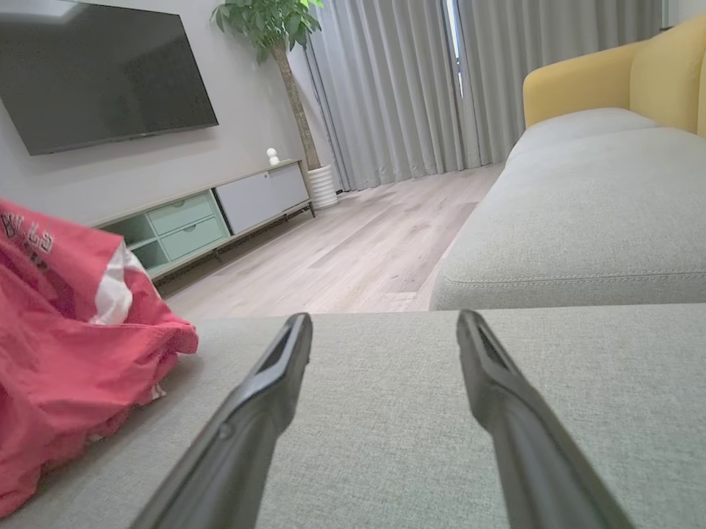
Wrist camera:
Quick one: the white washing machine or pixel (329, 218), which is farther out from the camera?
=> not in frame
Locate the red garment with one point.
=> (19, 346)
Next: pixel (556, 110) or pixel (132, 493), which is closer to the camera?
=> pixel (132, 493)
